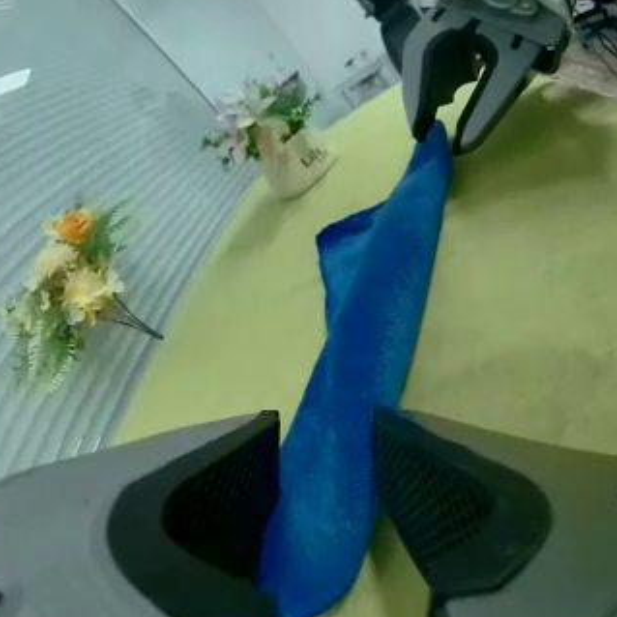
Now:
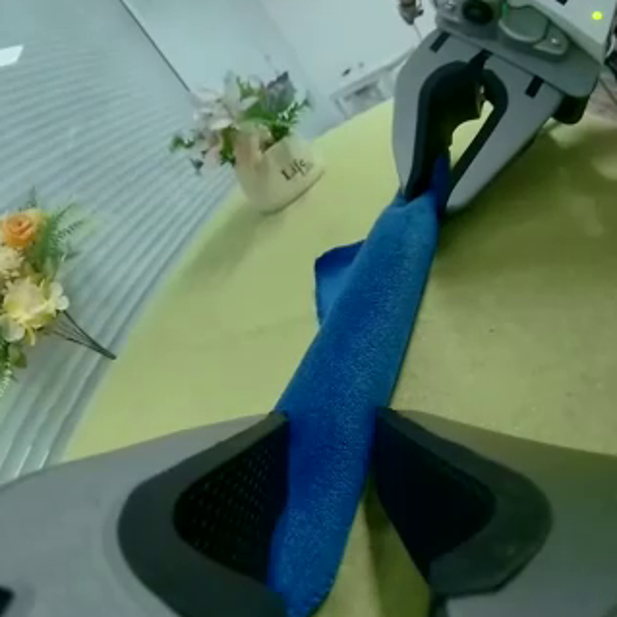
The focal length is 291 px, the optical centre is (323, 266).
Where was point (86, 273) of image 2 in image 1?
[131, 264]
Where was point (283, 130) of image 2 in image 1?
[299, 123]
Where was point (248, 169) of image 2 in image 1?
[271, 160]
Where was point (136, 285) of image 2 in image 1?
[175, 274]
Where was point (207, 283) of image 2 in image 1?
[244, 262]
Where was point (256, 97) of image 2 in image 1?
[273, 97]
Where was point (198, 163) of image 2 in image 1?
[225, 159]
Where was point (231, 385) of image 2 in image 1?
[277, 330]
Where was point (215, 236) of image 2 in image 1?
[244, 225]
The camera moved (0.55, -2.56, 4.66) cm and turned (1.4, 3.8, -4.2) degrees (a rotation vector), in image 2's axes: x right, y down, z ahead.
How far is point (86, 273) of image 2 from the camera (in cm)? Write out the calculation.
Same point in image 1: (131, 264)
Lens distortion: too large to triangulate
Estimated depth ≈ 36.6 cm
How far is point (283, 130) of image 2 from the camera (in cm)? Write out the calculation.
Same point in image 1: (299, 123)
Lens distortion: too large to triangulate
Estimated depth ≈ 35.9 cm
